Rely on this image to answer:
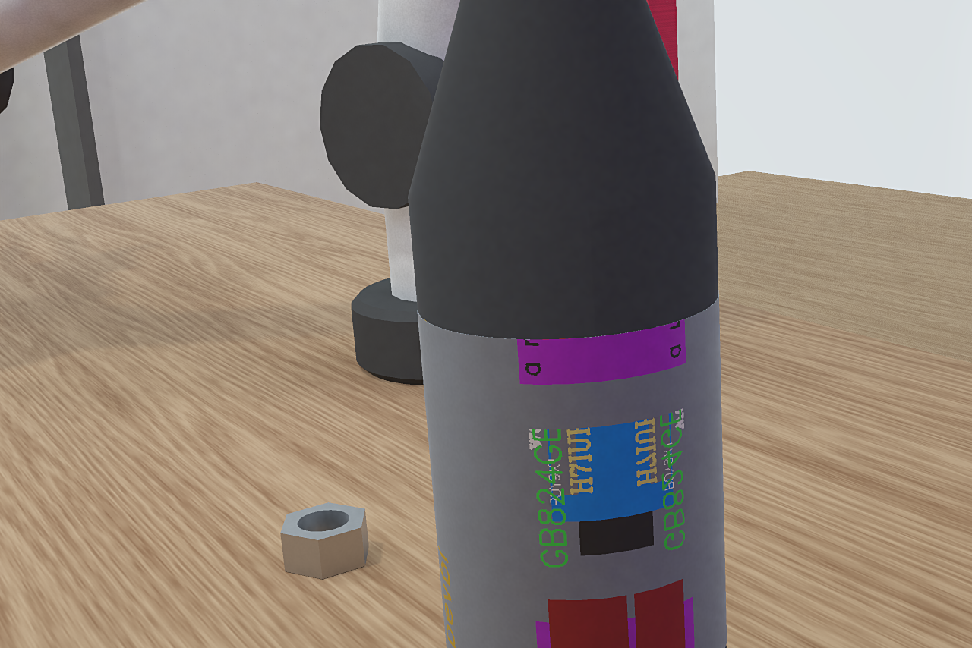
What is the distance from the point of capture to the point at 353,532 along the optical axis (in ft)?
1.319

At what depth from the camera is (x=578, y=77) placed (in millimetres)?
223

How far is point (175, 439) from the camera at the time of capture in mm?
537

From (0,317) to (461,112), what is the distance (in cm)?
61.7

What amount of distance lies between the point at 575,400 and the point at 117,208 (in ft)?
3.276

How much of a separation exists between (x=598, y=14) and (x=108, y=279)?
0.691 meters

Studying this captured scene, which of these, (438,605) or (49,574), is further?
(49,574)

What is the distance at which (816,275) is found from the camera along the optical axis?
4.288m

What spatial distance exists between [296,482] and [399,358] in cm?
11.5

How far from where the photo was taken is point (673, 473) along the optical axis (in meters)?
0.240

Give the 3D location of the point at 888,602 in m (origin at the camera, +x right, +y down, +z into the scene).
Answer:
(0.114, 0.079, 0.361)

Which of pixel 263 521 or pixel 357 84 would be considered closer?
pixel 263 521

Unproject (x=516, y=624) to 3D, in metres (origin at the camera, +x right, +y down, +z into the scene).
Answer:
(0.006, 0.058, 0.246)

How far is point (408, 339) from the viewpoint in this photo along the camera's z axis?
0.577 m

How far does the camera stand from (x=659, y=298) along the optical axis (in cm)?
23.0

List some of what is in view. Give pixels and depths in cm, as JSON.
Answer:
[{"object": "nut", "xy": [325, 540], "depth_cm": 39.7}]

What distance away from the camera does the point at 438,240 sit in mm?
235

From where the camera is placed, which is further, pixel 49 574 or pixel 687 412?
pixel 49 574
